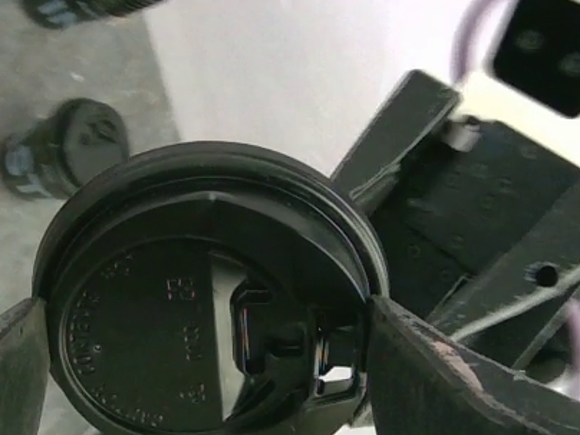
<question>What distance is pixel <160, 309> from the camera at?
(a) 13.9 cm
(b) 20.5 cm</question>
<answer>(a) 13.9 cm</answer>
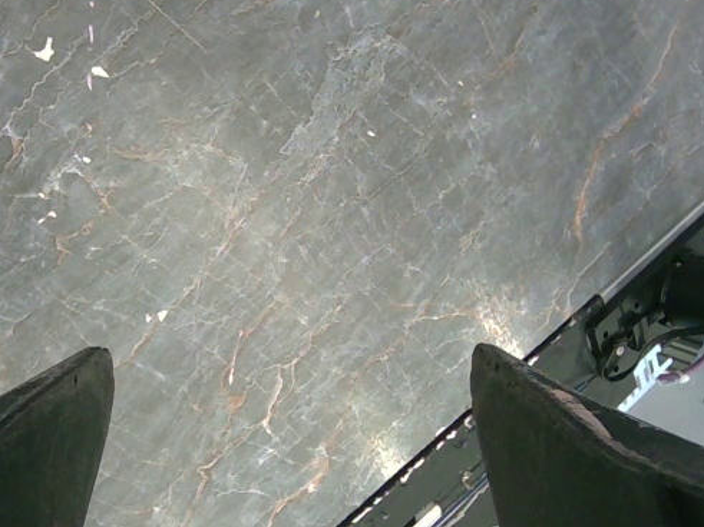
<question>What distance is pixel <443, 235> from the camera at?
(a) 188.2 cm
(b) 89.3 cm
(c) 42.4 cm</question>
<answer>(c) 42.4 cm</answer>
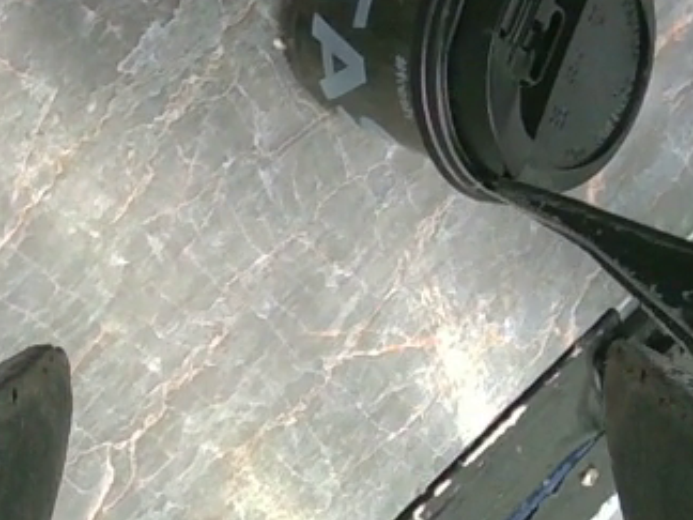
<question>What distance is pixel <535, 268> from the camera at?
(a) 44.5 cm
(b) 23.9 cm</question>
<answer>(a) 44.5 cm</answer>
